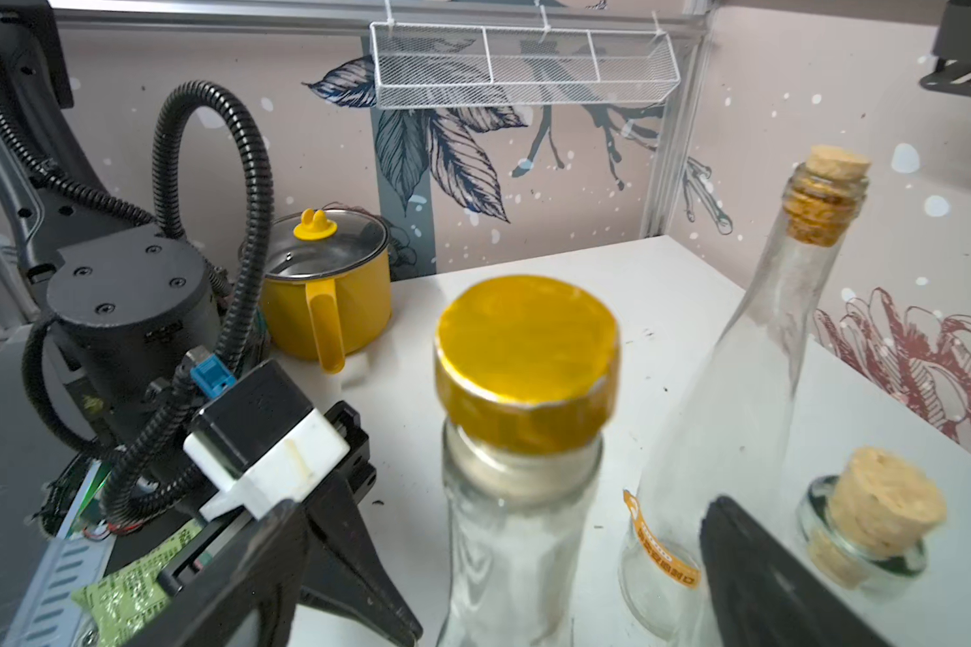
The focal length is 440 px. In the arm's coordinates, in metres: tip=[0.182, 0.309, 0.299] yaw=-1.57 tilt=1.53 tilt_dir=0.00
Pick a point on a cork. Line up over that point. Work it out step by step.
Cork: at (889, 506)
Where the gripper would land: (507, 520)
Error right in the image: about 0.102 m
Error up in the image: about 0.016 m
Image right, in the arm's axes = (cos(yaw), sin(yaw)) = (cos(-1.57), sin(-1.57)) = (0.001, -1.000)
Image up, in the arm's axes = (-sin(yaw), cos(yaw)) = (1.000, 0.001)
Move = error right * image right + error up * image up = 0.102 * (0.001, -1.000) + 0.016 * (1.000, 0.001) = (0.016, -0.102) m
New position = tip + move = (0.182, 0.309) + (0.016, -0.102) = (0.198, 0.207) m
Length of the move = sqrt(0.016^2 + (-0.102)^2) = 0.103 m
Lined up before the move (within 0.02 m)? 0.103 >= 0.02, so no
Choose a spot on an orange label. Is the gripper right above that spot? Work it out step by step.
Orange label: at (680, 571)
Where the gripper would land: (507, 520)
Error right in the image: about 0.121 m
Error up in the image: about 0.100 m (measured in the arm's xy plane; from this camera angle, the point appears below the landing spot)
Image right, in the arm's axes = (cos(yaw), sin(yaw)) = (cos(-1.57), sin(-1.57)) = (0.001, -1.000)
Image up, in the arm's axes = (-sin(yaw), cos(yaw)) = (1.000, 0.001)
Move = error right * image right + error up * image up = 0.121 * (0.001, -1.000) + 0.100 * (1.000, 0.001) = (0.100, -0.121) m
New position = tip + move = (0.182, 0.309) + (0.100, -0.121) = (0.282, 0.188) m
Length of the move = sqrt(0.100^2 + (-0.121)^2) = 0.157 m
Lined up (within 0.02 m)? 0.157 >= 0.02, so no
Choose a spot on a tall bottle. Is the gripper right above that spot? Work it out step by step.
Tall bottle: at (719, 449)
Where the gripper would land: (507, 520)
Error right in the image: about 0.122 m
Error up in the image: about 0.110 m
Image right, in the arm's axes = (cos(yaw), sin(yaw)) = (cos(-1.57), sin(-1.57)) = (0.001, -1.000)
Image up, in the arm's axes = (-sin(yaw), cos(yaw)) = (1.000, 0.001)
Move = error right * image right + error up * image up = 0.122 * (0.001, -1.000) + 0.110 * (1.000, 0.001) = (0.110, -0.122) m
New position = tip + move = (0.182, 0.309) + (0.110, -0.122) = (0.292, 0.187) m
Length of the move = sqrt(0.110^2 + (-0.122)^2) = 0.164 m
Lined up (within 0.02 m)? 0.164 >= 0.02, so no
